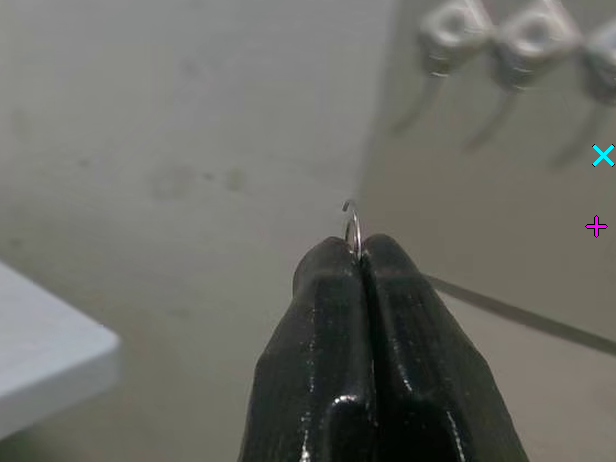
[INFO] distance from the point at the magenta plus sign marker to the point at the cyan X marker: 0.050 m
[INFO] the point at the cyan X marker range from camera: 0.307 m
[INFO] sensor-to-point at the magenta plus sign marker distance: 0.316 m
